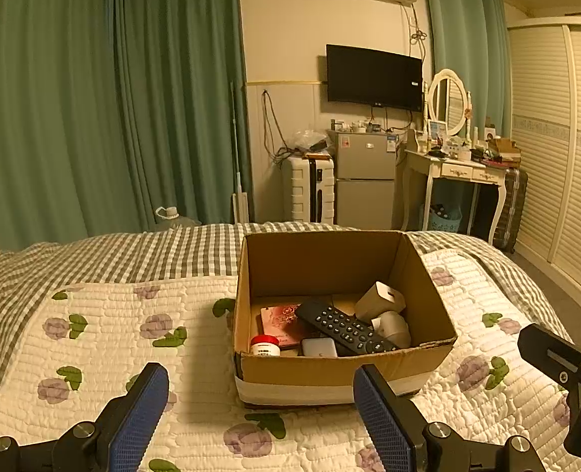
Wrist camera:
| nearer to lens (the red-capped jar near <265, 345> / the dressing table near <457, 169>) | The red-capped jar |
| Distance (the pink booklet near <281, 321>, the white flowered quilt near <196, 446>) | 19.3 centimeters |
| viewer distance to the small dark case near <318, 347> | 32.4 centimeters |
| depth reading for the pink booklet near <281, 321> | 38.9 centimeters |
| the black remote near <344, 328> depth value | 34.8 centimeters |
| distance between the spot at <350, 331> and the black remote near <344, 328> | 0.9 centimeters |
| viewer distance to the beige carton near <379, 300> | 36.3 centimeters |
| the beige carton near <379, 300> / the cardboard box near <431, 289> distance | 7.1 centimeters |
